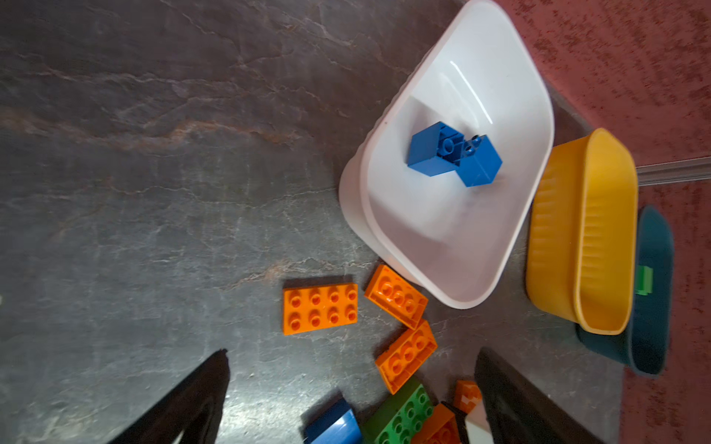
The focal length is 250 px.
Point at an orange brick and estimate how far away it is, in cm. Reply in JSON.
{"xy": [317, 307], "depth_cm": 20.2}
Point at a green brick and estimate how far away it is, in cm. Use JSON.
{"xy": [403, 412], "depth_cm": 22.8}
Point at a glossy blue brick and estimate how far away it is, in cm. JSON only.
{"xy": [480, 162], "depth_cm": 26.2}
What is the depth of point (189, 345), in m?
0.17
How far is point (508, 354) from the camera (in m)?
0.33
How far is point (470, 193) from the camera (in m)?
0.29
